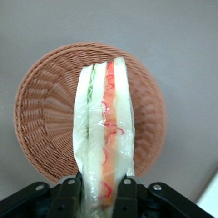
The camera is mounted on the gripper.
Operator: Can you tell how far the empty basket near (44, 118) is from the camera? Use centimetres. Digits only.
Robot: 39
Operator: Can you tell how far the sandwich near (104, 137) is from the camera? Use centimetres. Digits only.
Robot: 13
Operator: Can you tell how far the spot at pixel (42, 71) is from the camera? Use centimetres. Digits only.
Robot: 34
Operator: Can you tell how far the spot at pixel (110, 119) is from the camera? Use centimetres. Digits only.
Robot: 14
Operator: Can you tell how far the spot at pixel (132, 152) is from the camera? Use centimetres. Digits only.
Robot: 13
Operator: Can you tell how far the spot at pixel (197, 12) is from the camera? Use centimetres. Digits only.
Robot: 34
